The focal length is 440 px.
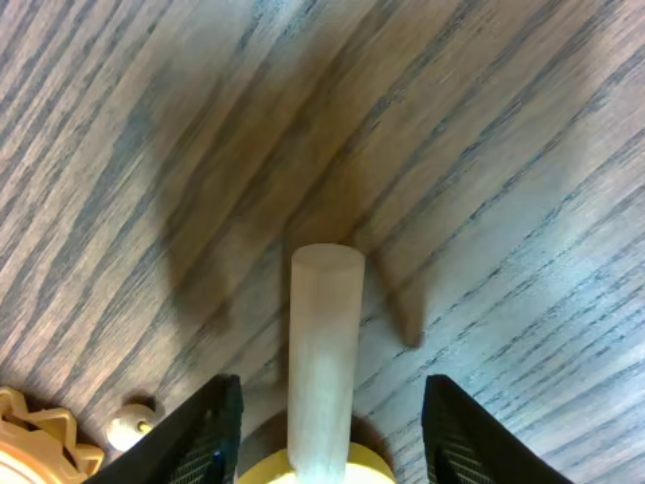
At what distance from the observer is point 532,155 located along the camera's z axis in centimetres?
8.7

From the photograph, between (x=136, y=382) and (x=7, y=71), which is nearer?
(x=7, y=71)

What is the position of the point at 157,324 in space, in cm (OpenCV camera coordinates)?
(-4.1, 2.1, 10.9)

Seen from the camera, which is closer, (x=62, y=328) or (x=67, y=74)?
(x=67, y=74)

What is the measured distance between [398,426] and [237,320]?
0.172 ft

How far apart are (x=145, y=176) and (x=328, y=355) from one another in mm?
55

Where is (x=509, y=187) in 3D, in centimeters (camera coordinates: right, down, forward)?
(3.9, -1.1, 9.0)

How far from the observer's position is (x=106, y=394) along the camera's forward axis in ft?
0.391

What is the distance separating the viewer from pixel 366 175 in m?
0.091

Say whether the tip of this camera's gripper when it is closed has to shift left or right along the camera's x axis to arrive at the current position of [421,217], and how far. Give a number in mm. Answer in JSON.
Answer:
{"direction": "right", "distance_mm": 21}

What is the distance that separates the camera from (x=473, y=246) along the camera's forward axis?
9.6 cm

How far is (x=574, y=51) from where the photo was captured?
8.0cm

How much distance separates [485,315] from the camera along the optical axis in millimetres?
102

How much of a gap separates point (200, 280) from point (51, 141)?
1.71 inches

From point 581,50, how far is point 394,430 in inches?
3.89

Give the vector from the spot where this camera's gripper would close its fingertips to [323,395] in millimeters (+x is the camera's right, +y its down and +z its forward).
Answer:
(0, -1, 0)

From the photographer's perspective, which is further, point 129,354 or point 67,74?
point 129,354

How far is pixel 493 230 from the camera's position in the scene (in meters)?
0.094

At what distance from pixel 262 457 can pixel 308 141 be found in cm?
9.1

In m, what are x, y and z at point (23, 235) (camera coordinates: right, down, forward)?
(-0.070, -0.001, 0.102)

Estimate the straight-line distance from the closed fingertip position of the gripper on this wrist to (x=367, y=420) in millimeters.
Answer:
28

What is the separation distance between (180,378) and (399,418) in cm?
5.9

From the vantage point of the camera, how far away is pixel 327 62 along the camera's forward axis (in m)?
0.083

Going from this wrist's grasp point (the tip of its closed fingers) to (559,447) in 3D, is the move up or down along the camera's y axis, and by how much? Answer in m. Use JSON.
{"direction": "down", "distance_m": 0.021}

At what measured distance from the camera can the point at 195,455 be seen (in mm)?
72
